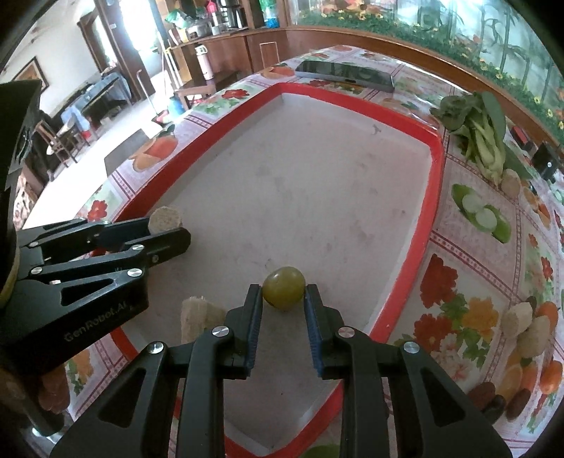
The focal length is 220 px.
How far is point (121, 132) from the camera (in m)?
1.949
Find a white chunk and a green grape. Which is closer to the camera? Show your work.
White chunk: at (165, 218), depth: about 14.0 cm
Green grape: at (282, 286), depth: about 11.5 cm
Comparison: 11.5 < 14.0
Closer: green grape
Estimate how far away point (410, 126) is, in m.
0.170
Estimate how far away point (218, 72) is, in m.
1.124
